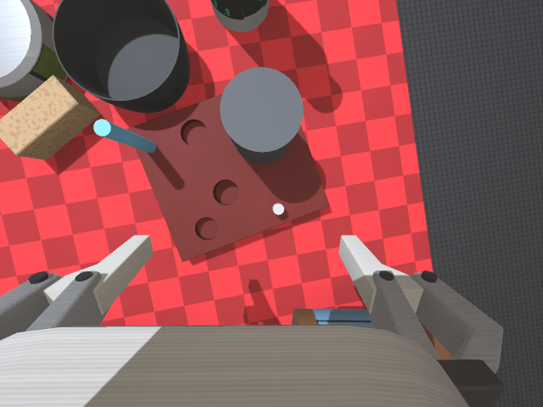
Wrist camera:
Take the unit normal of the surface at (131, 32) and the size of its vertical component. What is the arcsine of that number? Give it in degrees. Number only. 90
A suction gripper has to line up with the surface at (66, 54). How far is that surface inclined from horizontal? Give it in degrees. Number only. 88
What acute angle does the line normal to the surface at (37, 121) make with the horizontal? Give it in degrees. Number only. 90
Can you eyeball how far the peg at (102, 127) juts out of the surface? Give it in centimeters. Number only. 6.0
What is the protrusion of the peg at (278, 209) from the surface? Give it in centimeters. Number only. 1.1
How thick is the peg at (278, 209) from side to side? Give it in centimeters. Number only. 1.0
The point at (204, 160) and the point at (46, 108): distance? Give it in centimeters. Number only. 12.9
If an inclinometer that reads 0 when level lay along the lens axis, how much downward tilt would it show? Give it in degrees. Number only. 86
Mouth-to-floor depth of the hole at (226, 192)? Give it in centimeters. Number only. 1.2
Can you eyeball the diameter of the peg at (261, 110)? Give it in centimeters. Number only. 5.2
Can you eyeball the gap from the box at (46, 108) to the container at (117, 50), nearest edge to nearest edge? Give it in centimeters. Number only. 1.3
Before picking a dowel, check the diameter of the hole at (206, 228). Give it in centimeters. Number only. 2.1
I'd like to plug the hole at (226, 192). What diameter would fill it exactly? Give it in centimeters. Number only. 2.4
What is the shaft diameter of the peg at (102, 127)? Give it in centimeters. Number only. 1.0
